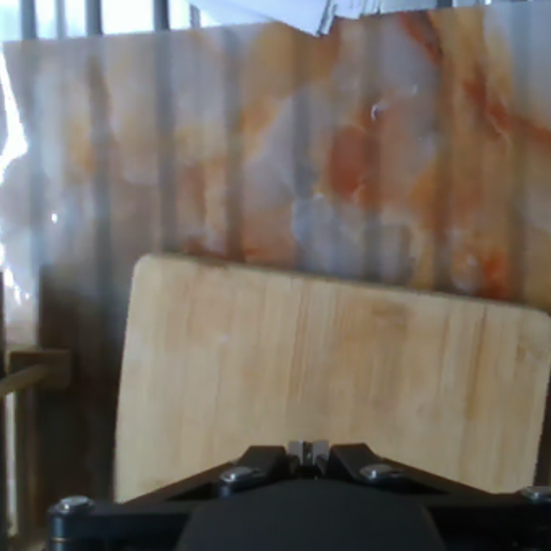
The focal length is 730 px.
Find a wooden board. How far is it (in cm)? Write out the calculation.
Position in the image: (276, 357)
Opposite edges: (121, 375), (540, 424)
Span in pixels = √((540 − 121)² + (424 − 375)²) = 422 px
Actual span ≈ 23.3 cm
Distance = focal length × actual span / span in pixels = 730 × 23.3 / 422 = 40.3 cm
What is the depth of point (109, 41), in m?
0.422
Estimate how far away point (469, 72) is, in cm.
40.1
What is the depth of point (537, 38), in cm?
39.5
